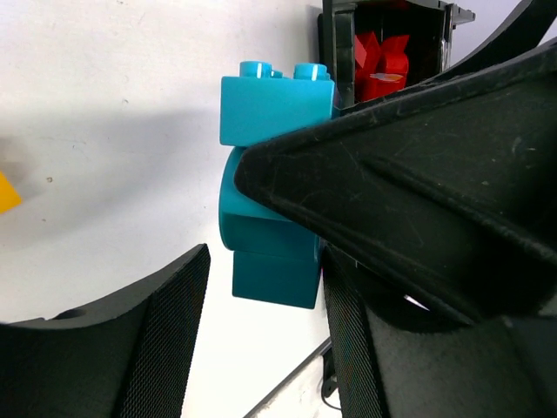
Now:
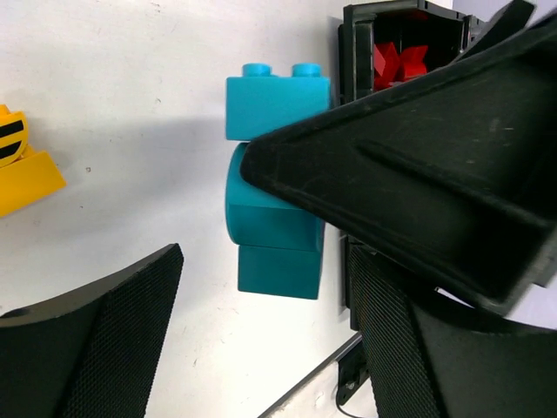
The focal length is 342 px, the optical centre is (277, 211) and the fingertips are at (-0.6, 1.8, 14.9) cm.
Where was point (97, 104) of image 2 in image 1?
[55, 107]
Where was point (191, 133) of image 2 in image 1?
[163, 136]
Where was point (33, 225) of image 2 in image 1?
out of view
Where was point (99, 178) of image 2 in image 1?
[62, 188]
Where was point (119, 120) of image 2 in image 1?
[82, 125]
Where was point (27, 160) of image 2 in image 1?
out of view
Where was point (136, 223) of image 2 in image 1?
[106, 232]
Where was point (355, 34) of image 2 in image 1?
[335, 24]
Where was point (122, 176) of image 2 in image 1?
[88, 184]
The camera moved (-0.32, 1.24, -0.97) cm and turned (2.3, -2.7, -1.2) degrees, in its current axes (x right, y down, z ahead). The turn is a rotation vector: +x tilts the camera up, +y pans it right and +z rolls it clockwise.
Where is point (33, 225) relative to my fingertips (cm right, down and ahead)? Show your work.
Same point in image 1: out of view, so can't triangulate
Depth by eye ≈ 18.3 cm
Right of the camera ≈ -13.3 cm
Down from the camera ≈ 0.8 cm
From the fingertips = (right, down, depth) - fingertips = (-13.3, 0.8, 18.3) - (-0.6, 1.8, 14.9) = (-12.7, -1.0, 3.4) cm
Is that point where the fingertips would close? no
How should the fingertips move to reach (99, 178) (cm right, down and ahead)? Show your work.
Same point in image 1: (62, 188)
Lens distortion: small
Without the rotation = (62, 188) rotated by (-2.3, 2.7, 1.2) degrees = (85, 198)
Disparity in y = 198 - 178 = 20 px
Pixels from centre = 198 - 211 = -13 px
Depth = (focal length · move down - pixels from centre · move ahead) / disparity = (342 · 1.24 - (-13) · (-0.97)) / 20 = (424.08 - 12.61) / 20 = 411.47 / 20 = 20.6 cm
Right of the camera = (x - centre x) · depth / focal length = (99 - 277) · 20.6 / 342 = -10.7 cm
Down from the camera = (y - centre y) · depth / focal length = (178 - 211) · 20.6 / 342 = -2.0 cm
From the fingertips = (right, down, depth) - fingertips = (-10.7, -2.0, 20.6) - (-0.6, 1.8, 14.9) = (-10.1, -3.8, 5.7) cm
Is that point where the fingertips would close? no
